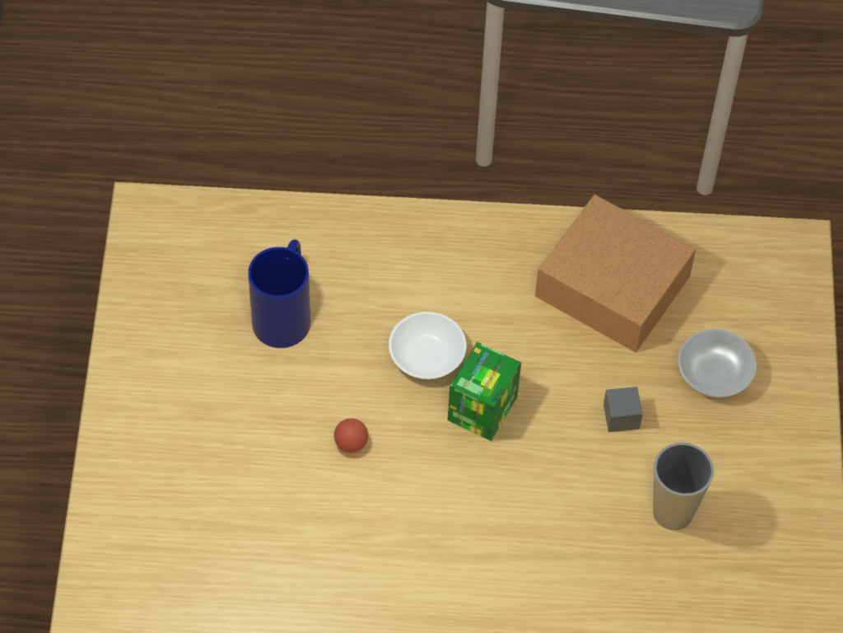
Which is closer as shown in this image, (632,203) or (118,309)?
(118,309)

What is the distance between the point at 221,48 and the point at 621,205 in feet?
2.511

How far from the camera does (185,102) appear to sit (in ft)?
13.305

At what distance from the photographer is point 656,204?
3965 millimetres

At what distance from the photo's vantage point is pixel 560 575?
2620mm

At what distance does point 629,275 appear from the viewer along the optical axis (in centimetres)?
275.7

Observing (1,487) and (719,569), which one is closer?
(719,569)

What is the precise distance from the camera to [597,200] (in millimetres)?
2812

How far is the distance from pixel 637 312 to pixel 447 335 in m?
0.226

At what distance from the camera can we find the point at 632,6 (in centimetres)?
360.0

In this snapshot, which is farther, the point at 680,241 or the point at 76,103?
the point at 76,103

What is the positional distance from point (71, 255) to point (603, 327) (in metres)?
1.373

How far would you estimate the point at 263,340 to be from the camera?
2764 millimetres

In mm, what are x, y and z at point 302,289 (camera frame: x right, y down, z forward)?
(-136, -31, 2682)

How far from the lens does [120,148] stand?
4.001 m

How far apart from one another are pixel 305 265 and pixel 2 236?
1.337 metres

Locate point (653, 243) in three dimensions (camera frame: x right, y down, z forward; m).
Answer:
(0.276, -0.087, 2.781)
